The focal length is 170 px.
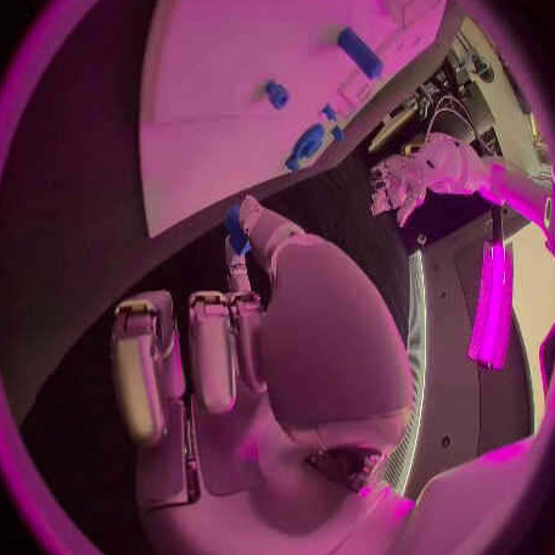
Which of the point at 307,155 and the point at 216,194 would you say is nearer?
the point at 216,194

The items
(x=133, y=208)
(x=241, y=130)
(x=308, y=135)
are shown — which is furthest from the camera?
(x=308, y=135)

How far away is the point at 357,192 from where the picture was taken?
165.0 cm

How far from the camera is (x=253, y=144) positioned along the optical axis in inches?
6.06

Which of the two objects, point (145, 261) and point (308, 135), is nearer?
point (145, 261)

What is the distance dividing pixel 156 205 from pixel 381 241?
200.0cm

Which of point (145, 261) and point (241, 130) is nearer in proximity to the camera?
point (241, 130)

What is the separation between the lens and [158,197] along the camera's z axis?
11.0 centimetres

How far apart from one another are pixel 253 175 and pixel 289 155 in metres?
0.07

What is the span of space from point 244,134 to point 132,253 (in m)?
0.15

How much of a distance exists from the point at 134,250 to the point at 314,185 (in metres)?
1.26

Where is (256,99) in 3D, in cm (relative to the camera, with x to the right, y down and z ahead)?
(-1.6, -11.1, 9.8)

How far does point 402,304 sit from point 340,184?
4.082 feet

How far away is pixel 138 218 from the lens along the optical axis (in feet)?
0.36

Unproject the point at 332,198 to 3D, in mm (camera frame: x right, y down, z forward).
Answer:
(466, -528, 1269)

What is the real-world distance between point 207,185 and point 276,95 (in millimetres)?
105

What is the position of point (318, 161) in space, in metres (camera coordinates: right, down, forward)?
(0.118, -0.267, 0.417)

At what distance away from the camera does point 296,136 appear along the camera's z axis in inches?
8.05

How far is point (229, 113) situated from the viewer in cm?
9.5

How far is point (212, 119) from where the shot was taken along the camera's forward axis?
0.295 feet

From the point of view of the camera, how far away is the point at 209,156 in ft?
0.40

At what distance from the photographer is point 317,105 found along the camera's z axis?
0.526 feet

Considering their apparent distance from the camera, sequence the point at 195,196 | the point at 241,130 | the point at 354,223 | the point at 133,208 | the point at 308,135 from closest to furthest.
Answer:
the point at 133,208 < the point at 241,130 < the point at 195,196 < the point at 308,135 < the point at 354,223
